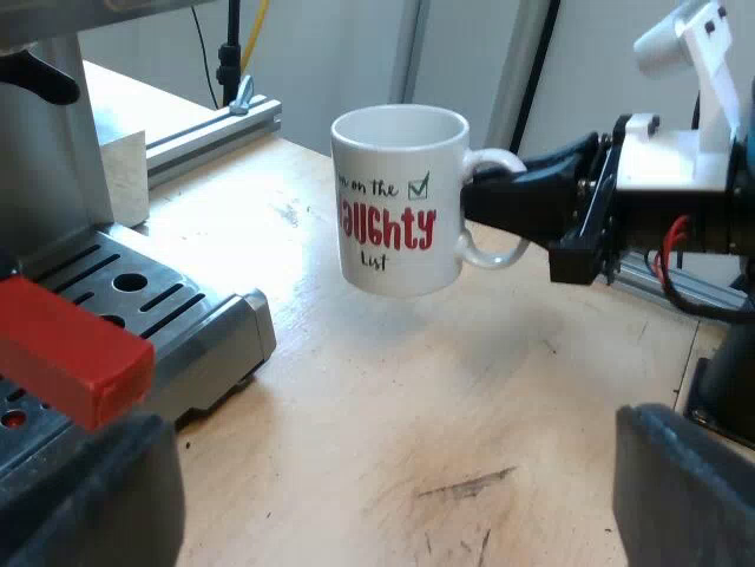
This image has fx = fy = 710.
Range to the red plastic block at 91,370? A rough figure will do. around 168 millimetres
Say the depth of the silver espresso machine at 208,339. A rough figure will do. around 396 millimetres
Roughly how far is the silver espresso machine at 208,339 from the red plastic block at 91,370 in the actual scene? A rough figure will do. around 229 millimetres
